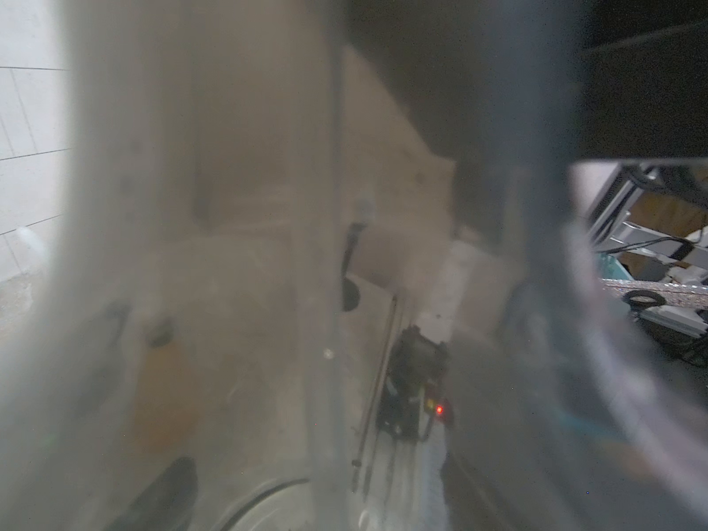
Of the point at [16, 75] and the point at [640, 184], which one is farther from the camera? -> The point at [640, 184]
Find the depth of the point at [6, 282]. -> 17.5 inches
Do you think the point at [1, 150] or the point at [29, 244] is closer to the camera? -> The point at [1, 150]
Depth to the point at [8, 216], please. -> 18.6 inches
I want to know how far the point at [22, 144] is from the camera. -> 18.1 inches
Roughly how far is the point at [16, 75] from the point at [640, 184] in the actual scene? -> 41.1 inches
